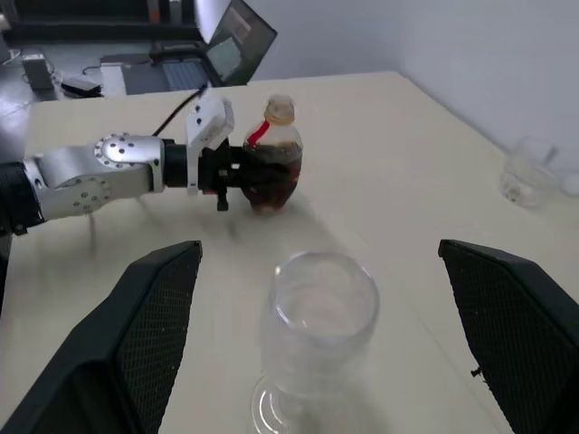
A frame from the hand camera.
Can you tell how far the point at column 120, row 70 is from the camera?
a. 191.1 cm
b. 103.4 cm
b.
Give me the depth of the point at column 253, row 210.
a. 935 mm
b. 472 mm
b.
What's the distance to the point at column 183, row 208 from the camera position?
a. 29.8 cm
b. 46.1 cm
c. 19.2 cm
b.
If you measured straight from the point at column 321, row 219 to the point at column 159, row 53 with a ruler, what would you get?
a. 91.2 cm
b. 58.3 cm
a.
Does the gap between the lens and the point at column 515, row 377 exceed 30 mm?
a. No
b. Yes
b.
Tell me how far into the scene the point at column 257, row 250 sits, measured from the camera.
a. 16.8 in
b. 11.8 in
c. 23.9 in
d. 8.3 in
a.
